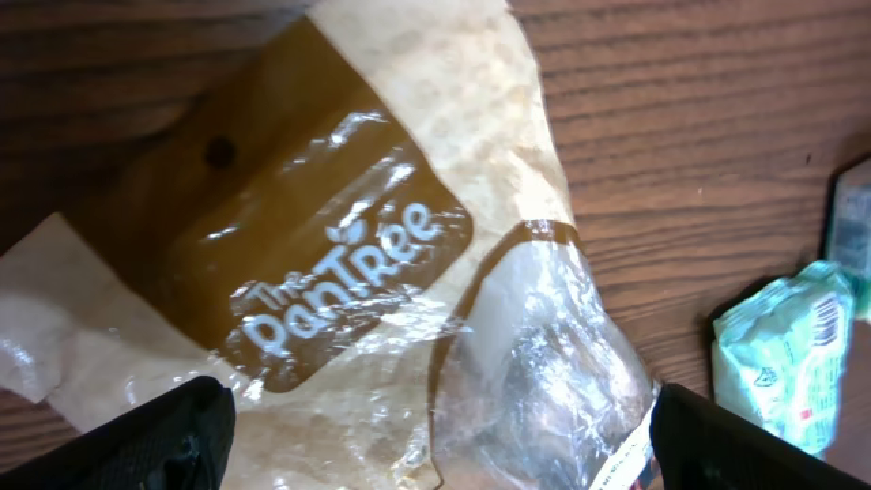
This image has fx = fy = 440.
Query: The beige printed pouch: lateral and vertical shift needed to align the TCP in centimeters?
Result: To face the beige printed pouch head-on, the hand should translate 2.9 cm to the left and 1.8 cm up.
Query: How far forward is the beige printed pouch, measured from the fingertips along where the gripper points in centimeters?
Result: In the gripper's forward direction, the gap from the tips to the beige printed pouch measures 3.2 cm.
